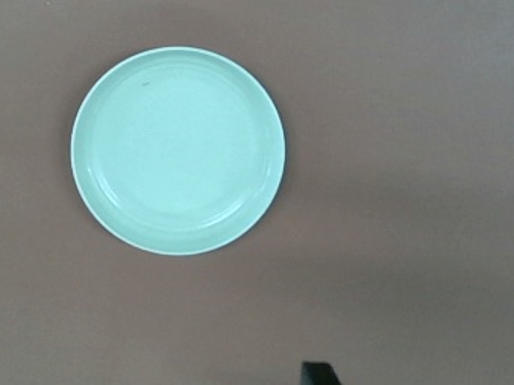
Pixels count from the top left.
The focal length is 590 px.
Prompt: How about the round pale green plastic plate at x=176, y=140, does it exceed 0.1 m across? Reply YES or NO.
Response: YES

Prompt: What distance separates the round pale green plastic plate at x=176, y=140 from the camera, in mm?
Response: 562

